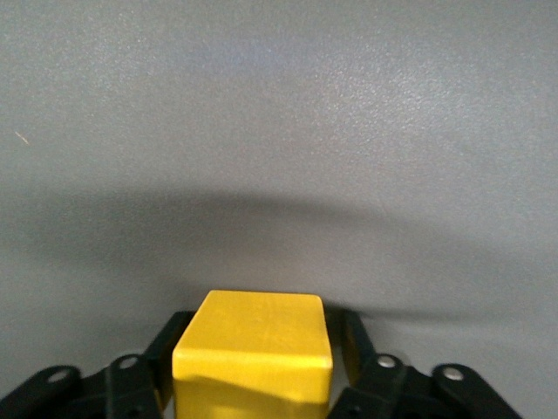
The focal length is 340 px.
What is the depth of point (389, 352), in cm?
15.2
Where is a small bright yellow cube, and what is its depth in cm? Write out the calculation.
Location: (253, 349)
Endpoints: (173, 354), (331, 354)
Apparent size = 331 - 173 = 158 px
Physical size ≈ 4.9 cm
Depth = focal length * physical size / apparent size = 340 * 4.9 / 158 = 10.5 cm
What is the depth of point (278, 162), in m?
0.140
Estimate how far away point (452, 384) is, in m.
0.097
